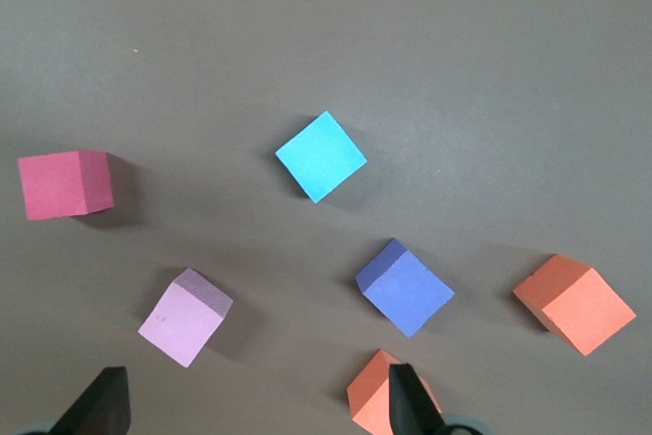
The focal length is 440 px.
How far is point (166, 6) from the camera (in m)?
0.445
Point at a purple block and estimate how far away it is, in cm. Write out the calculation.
Position in the image: (192, 307)
Edges: (160, 350), (211, 283)
Size in the image = sqrt((211 - 160)^2 + (350 - 283)^2) = 84 px
Real size: about 8.0 cm
Distance = focal length * real size / size in the image = 440 * 8.0 / 84 = 41.9 cm
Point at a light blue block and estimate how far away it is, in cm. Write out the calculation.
Position in the image: (320, 156)
Edges: (295, 178), (347, 135)
Size in the image = sqrt((347 - 295)^2 + (178 - 135)^2) = 67 px
Real size: about 6.0 cm
Distance = focal length * real size / size in the image = 440 * 6.0 / 67 = 39.4 cm
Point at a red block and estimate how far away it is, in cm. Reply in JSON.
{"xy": [566, 293], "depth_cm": 39.6}
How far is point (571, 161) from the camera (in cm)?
44.1
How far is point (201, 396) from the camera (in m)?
0.487
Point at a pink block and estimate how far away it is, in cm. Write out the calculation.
Position in the image: (65, 183)
Edges: (61, 152), (70, 215)
Size in the image = sqrt((70 - 61)^2 + (215 - 152)^2) = 64 px
Real size: about 5.9 cm
Distance = focal length * real size / size in the image = 440 * 5.9 / 64 = 40.6 cm
